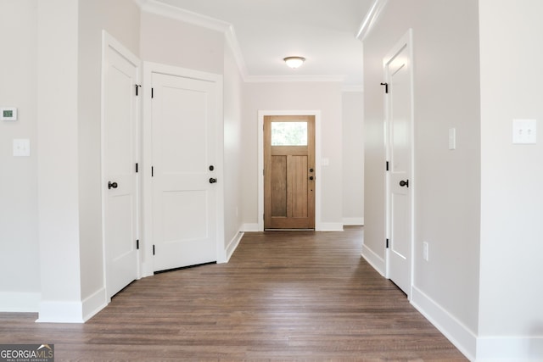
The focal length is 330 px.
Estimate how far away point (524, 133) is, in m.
1.645
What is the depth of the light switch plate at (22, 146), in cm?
230.5
